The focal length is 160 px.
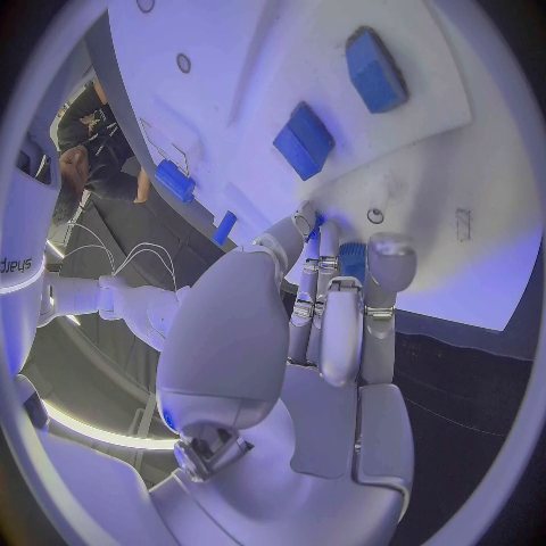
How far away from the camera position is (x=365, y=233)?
0.333 ft

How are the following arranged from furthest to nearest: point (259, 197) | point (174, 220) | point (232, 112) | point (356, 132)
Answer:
point (174, 220), point (259, 197), point (232, 112), point (356, 132)

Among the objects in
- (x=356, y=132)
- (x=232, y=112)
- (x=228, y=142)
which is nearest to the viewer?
(x=356, y=132)

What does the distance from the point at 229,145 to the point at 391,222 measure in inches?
4.98

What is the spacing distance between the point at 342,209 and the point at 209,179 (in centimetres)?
16.2

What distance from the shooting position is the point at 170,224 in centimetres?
105.1

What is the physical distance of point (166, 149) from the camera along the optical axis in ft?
0.410

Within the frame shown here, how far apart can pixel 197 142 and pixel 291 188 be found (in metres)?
0.100

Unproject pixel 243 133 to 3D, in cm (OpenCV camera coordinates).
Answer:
(-2.2, -7.7, 8.8)

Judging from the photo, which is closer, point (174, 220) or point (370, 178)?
point (370, 178)

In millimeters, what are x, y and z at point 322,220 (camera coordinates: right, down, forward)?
(37, -35, 119)

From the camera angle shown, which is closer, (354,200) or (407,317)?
(354,200)

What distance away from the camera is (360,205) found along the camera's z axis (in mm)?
85

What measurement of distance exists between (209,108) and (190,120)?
41 millimetres

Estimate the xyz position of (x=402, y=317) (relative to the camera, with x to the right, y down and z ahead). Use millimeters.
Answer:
(177, 50, 172)

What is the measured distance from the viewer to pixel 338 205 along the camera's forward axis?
9.7cm

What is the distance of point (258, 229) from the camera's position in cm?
18.5

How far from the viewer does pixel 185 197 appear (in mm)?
212

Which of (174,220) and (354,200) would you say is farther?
(174,220)

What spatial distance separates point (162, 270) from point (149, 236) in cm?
25.3

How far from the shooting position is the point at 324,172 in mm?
75

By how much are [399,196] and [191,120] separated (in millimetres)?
159

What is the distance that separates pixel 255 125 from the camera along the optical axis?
0.078 m
